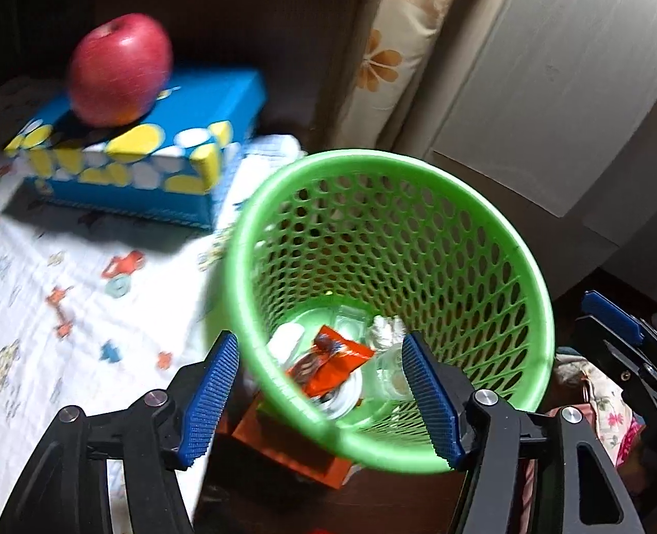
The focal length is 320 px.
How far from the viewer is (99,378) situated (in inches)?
6.68

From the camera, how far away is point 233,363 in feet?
0.372

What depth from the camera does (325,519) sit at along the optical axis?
0.584 meters

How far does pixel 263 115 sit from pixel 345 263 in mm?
201

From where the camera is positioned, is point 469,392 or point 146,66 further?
point 146,66

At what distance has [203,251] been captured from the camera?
0.242 m

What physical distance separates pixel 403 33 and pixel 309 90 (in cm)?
32.5

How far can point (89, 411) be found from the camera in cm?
15.6

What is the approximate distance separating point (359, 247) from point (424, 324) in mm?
131

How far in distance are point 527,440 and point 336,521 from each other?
0.773 metres

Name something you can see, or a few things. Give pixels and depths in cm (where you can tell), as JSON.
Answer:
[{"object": "green mesh basket", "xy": [386, 194]}, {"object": "red apple", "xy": [120, 70], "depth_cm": 14.5}, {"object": "pale cabinet", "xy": [551, 86], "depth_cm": 37.3}, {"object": "floral cushion", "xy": [414, 9], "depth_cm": 40.1}, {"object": "blue tissue box", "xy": [154, 153], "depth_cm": 17.6}, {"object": "orange block", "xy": [298, 454], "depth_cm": 41.2}]

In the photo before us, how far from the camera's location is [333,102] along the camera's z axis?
315 mm

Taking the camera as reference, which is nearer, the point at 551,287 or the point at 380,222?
the point at 380,222

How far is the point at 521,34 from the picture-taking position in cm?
32.4

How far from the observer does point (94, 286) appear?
20.4cm

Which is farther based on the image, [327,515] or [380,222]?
[327,515]

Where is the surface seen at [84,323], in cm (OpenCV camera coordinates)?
(-18.4, 4.5, 18.6)

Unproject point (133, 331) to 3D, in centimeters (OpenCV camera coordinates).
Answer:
(-14.0, 4.7, 19.4)
